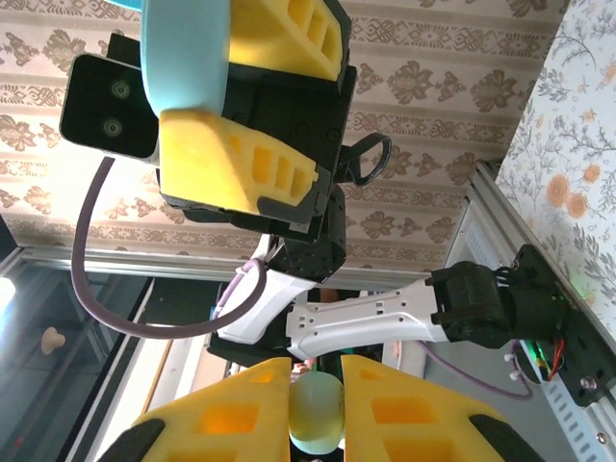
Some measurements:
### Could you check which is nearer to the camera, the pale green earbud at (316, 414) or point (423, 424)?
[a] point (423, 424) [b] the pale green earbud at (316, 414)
a

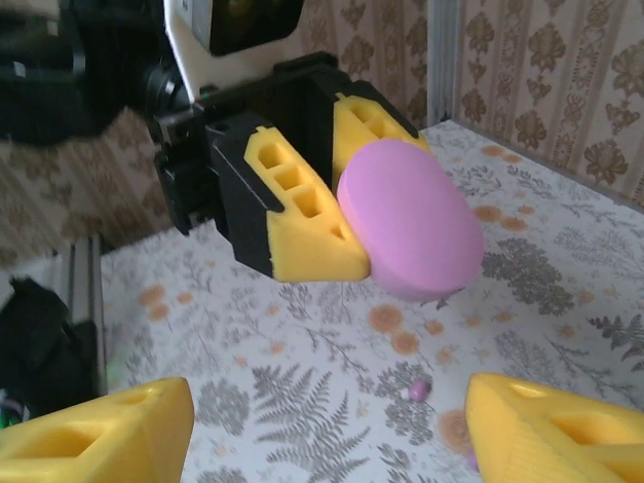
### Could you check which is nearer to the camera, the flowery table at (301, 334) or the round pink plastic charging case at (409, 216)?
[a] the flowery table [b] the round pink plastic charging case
b

